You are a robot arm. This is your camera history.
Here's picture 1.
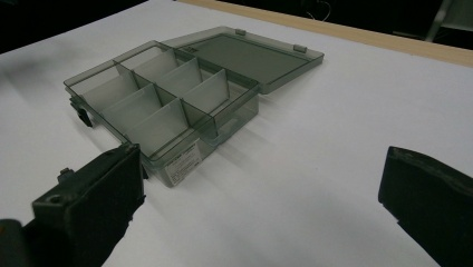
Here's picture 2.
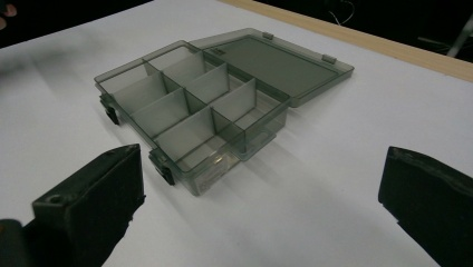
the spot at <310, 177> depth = 8.9 in
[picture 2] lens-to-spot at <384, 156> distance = 9.2 in
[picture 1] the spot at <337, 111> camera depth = 10.3 in
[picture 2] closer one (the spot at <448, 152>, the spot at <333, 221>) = The spot at <333, 221>
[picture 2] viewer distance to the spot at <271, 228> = 7.7 in
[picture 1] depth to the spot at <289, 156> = 8.9 in
